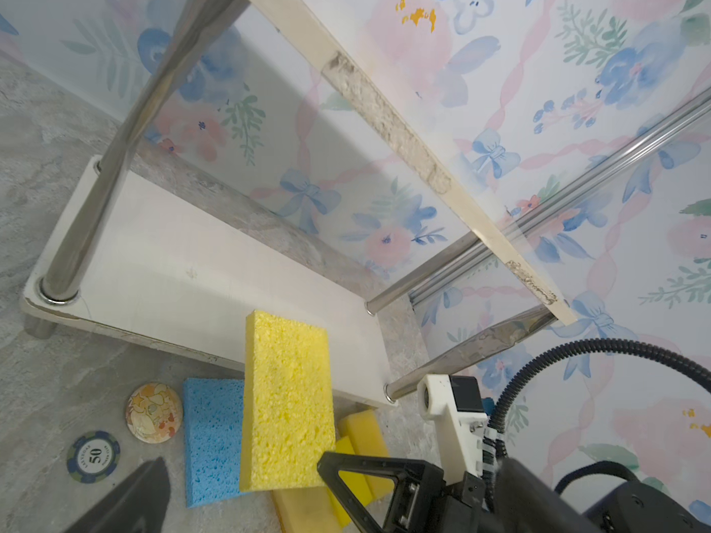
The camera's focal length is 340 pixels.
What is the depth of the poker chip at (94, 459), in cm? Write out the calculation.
Actual size ≈ 4.1 cm
Edge pixels: (77, 438), (108, 475)
Size in the image = √((108 - 77)² + (475 - 438)²) = 48 px
Depth = focal length · actual size / size in the image = 340 · 4.1 / 48 = 29.0 cm
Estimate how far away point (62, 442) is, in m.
0.291
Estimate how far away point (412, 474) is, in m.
0.251
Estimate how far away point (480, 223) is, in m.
0.269
